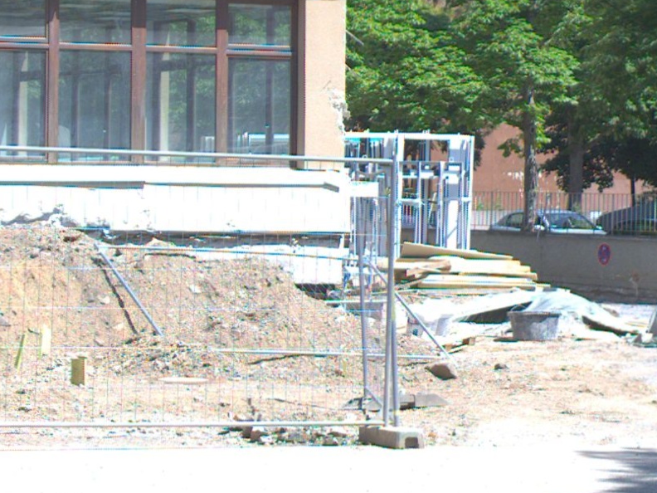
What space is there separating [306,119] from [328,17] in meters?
1.52

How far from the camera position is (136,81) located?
159ft

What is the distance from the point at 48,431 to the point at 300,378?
6.61 meters

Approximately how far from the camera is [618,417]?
72.4ft

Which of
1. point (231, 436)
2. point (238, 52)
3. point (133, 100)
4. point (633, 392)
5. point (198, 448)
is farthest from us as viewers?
point (133, 100)

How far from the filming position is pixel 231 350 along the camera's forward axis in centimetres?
2640

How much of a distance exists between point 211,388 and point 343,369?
306 centimetres

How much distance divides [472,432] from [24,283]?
8.62 m

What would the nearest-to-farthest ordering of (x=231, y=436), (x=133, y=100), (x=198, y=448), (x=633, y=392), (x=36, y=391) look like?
(x=198, y=448) < (x=231, y=436) < (x=36, y=391) < (x=633, y=392) < (x=133, y=100)

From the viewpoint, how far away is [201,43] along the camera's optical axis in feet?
133

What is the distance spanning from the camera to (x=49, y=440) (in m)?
18.8

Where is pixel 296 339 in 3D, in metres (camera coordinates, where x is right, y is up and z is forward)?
(-0.32, -0.92, 28.54)

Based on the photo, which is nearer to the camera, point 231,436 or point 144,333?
point 231,436

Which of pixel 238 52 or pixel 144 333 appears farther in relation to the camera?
pixel 238 52

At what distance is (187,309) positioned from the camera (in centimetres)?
2856

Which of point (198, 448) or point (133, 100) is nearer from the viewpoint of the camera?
point (198, 448)

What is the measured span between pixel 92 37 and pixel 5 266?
12.3 m

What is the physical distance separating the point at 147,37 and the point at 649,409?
18019 mm

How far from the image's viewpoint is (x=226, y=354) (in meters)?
26.4

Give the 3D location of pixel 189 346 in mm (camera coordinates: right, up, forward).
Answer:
(-1309, -933, 26802)

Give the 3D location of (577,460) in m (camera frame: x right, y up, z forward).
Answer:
(1.61, -1.37, 18.42)

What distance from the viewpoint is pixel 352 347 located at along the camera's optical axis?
2871 centimetres

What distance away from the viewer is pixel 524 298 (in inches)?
1654
